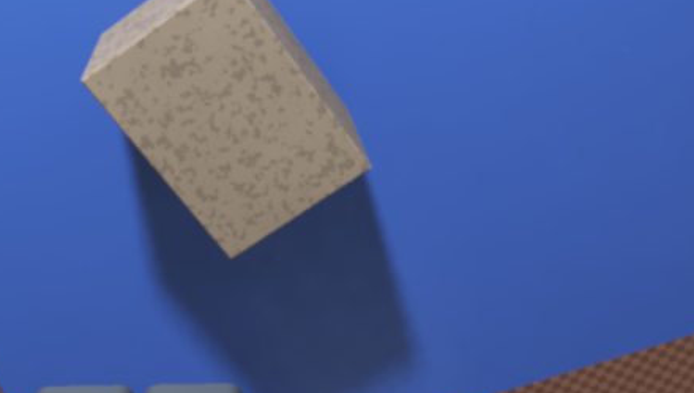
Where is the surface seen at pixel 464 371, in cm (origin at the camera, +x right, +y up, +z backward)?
(6.0, -9.1, -47.5)

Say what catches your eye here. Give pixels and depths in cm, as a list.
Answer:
- box (226,103): 32.4 cm

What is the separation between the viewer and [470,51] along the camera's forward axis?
0.401m

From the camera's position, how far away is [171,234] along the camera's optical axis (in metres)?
0.419

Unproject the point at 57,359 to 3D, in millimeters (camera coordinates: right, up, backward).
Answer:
(-147, -83, -440)

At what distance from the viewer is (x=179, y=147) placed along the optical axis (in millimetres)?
329

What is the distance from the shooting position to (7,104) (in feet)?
1.250

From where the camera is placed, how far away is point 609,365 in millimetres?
1541

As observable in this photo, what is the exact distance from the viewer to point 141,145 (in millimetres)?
327

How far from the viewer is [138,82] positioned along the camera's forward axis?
316mm

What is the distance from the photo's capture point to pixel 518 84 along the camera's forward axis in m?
0.411
